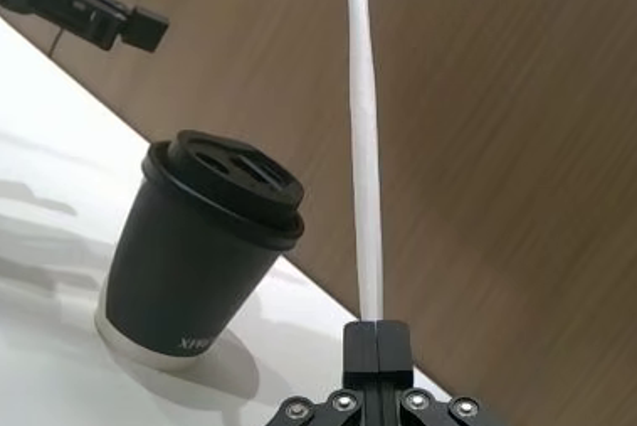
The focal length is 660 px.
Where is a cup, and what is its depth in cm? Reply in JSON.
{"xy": [195, 258], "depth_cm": 30.5}
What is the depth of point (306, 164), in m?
0.564
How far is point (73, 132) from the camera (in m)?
0.562
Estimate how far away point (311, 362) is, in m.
0.430
